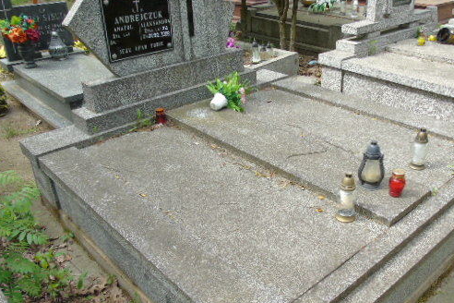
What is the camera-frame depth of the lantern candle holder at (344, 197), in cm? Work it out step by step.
Opposite edges: (346, 173), (345, 222)
Physical size across the view ~ 20.4 cm
Size in the image = sqrt((346 - 345)**2 + (222 - 173)**2) = 49 px
Focal length ~ 430 px
Depth = focal length * physical size / size in the image = 430 * 20.4 / 49 = 179.0 cm
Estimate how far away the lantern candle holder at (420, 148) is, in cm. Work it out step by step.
Opposite edges: (423, 127), (417, 168)
Physical size across the view ~ 19.9 cm
Size in the image = sqrt((423 - 417)**2 + (168 - 127)**2) = 41 px
Depth = focal length * physical size / size in the image = 430 * 19.9 / 41 = 208.7 cm
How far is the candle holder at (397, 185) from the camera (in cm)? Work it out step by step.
Opposite edges: (397, 169), (397, 197)
Physical size across the view ~ 13.0 cm
Size in the image = 197 - 169 = 28 px
Depth = focal length * physical size / size in the image = 430 * 13.0 / 28 = 199.6 cm
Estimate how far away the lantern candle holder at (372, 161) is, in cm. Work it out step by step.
Opposite edges: (372, 140), (372, 188)
Physical size across the view ~ 21.3 cm
Size in the image = 188 - 140 = 48 px
Depth = focal length * physical size / size in the image = 430 * 21.3 / 48 = 190.8 cm
